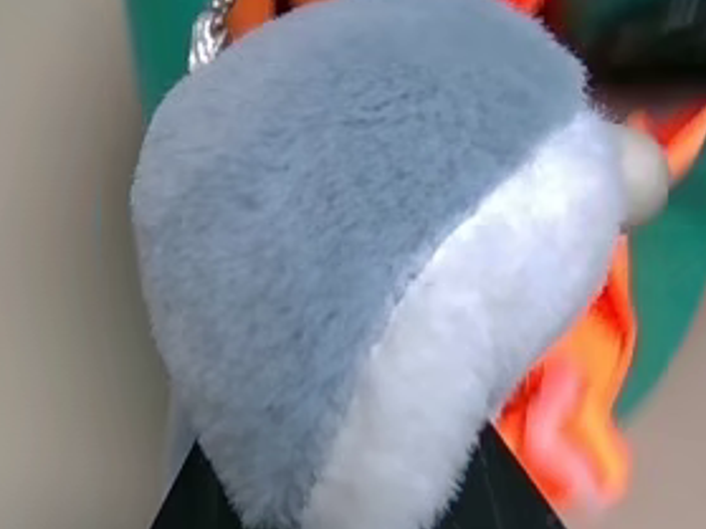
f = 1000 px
<question>What's the distance from my viewpoint to pixel (236, 256)? Report lengths in cm. Leave out the unit.</question>
<answer>9.7</answer>
<question>Estimate the camera's range to pixel (208, 507). Report lengths in cm. Leave out the unit.</question>
<answer>9.2</answer>
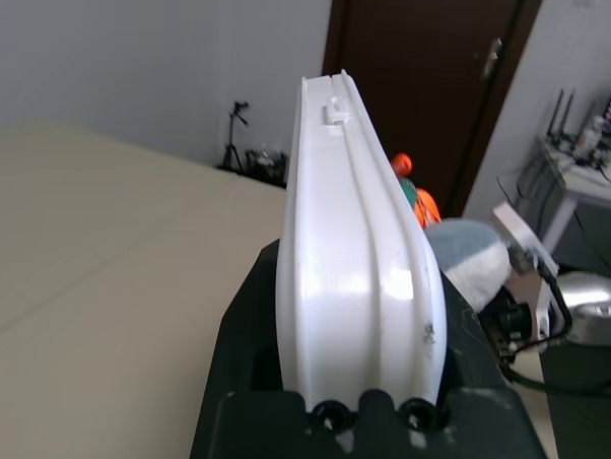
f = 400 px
<question>What's the distance from my viewpoint to pixel (43, 354)? Report lengths in cm. Leave out the unit.</question>
<answer>40.0</answer>
<question>Estimate the camera's range to pixel (265, 272). Report lengths in cm. Leave out the unit.</question>
<answer>9.4</answer>
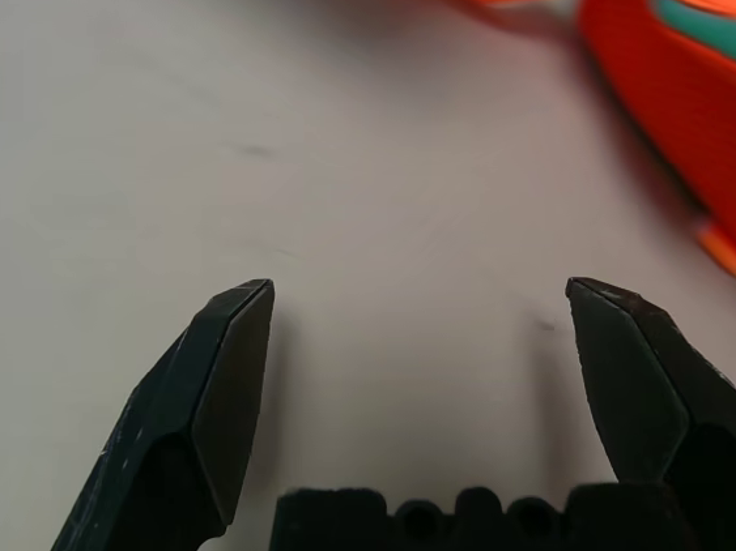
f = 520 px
<question>What's the distance from my viewpoint to pixel (445, 539)? Report lengths in cm. Leave out the unit.</question>
<answer>6.0</answer>
<question>Estimate the camera's range to pixel (612, 300). Report lengths in cm. Leave out the unit.</question>
<answer>10.4</answer>
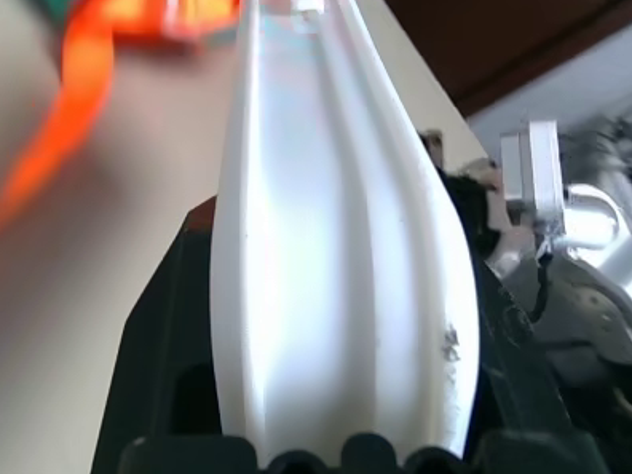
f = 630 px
<question>What's the distance from my viewpoint to pixel (147, 396)? Report lengths in cm. Leave out the unit.</question>
<answer>7.5</answer>
<question>Estimate the camera's range to pixel (107, 441). Report lengths in cm. Leave out the unit.</question>
<answer>7.1</answer>
